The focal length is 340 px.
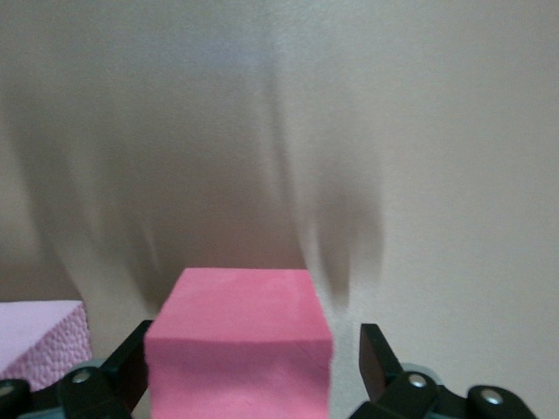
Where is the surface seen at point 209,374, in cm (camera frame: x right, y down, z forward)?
(-2.4, 5.2, 10.9)

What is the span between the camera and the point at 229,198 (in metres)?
0.16

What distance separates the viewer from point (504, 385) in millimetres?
184

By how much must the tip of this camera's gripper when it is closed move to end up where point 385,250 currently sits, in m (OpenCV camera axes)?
(0.061, -0.044, 0.001)

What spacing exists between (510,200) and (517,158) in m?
0.02

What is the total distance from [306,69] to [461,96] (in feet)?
0.23

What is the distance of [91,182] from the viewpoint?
0.15 m

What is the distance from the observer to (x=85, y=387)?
9.9 centimetres

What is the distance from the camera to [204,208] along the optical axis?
0.16 m

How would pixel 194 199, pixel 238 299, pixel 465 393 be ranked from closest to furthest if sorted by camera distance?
pixel 238 299 → pixel 194 199 → pixel 465 393

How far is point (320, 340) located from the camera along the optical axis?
108 mm

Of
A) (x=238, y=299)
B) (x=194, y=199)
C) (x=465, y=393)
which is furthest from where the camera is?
(x=465, y=393)

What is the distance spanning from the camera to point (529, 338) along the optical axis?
0.587ft

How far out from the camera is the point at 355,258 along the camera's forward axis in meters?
0.17

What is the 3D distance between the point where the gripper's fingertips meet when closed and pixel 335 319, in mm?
39

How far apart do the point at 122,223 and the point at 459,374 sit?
19.0 centimetres

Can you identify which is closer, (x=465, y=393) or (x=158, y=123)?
(x=158, y=123)

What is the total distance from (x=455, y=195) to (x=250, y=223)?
3.89 inches

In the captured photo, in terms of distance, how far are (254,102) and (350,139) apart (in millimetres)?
46

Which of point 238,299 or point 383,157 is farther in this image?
point 383,157

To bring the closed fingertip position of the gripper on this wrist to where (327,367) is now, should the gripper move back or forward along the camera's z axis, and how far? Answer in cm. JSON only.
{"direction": "back", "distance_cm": 5.4}

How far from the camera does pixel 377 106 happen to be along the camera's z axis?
0.15m

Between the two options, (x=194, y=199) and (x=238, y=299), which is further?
(x=194, y=199)

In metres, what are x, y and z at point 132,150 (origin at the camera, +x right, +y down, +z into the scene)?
(-0.066, -0.028, 0.149)

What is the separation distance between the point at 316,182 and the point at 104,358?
0.451 ft

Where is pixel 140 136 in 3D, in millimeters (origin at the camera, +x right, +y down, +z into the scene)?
(-62, -34, 148)

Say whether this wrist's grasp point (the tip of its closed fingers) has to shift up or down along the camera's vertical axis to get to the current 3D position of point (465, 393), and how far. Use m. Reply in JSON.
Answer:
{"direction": "down", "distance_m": 0.037}
